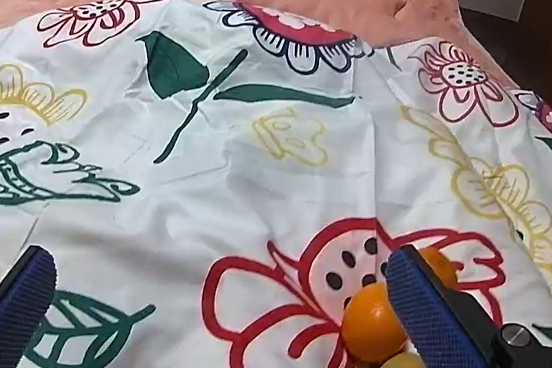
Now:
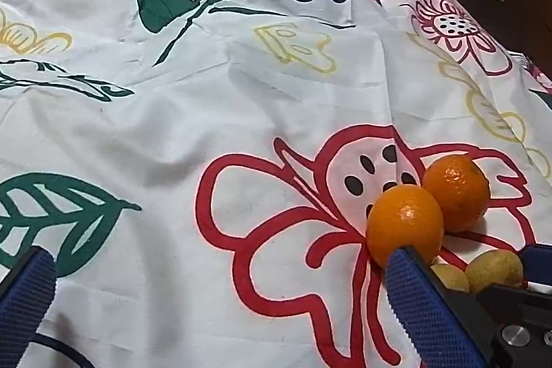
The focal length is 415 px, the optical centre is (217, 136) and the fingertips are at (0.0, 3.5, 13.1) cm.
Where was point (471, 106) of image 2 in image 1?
[456, 187]
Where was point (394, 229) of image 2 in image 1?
[364, 326]
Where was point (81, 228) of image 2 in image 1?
[101, 340]
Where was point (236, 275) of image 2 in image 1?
[232, 362]
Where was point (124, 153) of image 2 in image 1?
[135, 256]
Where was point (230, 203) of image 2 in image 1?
[229, 302]
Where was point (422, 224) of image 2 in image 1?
[386, 325]
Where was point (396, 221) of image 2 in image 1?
[366, 320]
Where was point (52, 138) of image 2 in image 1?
[72, 251]
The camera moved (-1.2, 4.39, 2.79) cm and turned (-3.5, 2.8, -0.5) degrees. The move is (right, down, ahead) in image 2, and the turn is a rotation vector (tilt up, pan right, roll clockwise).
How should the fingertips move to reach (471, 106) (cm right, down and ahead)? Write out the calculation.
Match in image 1: (456, 187)
Lens distortion: too large to triangulate
Depth ~ 26.1 cm
Right of the camera ~ 18.5 cm
Down from the camera ~ -2.2 cm
From the fingertips = (right, down, depth) - fingertips = (18.5, -2.2, 26.1) - (0.0, 3.5, 13.1) = (18.5, -5.7, 13.0) cm
Between the fingers? no
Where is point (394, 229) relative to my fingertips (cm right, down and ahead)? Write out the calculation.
Match in image 1: (364, 326)
Lens distortion: too large to triangulate
Depth ~ 16.6 cm
Right of the camera ~ 7.7 cm
Down from the camera ~ 4.0 cm
From the fingertips = (right, down, depth) - fingertips = (7.7, 4.0, 16.6) - (0.0, 3.5, 13.1) = (7.7, 0.5, 3.5) cm
Between the fingers? no
